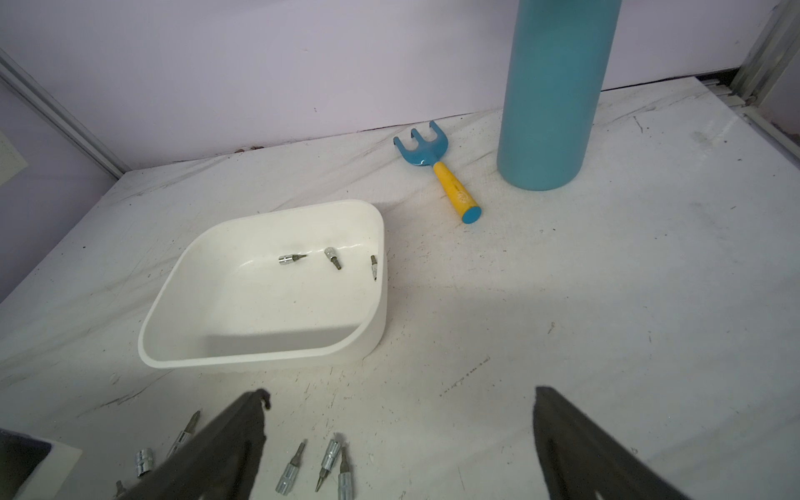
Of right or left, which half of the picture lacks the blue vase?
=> left
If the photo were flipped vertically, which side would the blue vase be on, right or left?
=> right
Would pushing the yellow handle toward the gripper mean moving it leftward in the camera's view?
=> yes
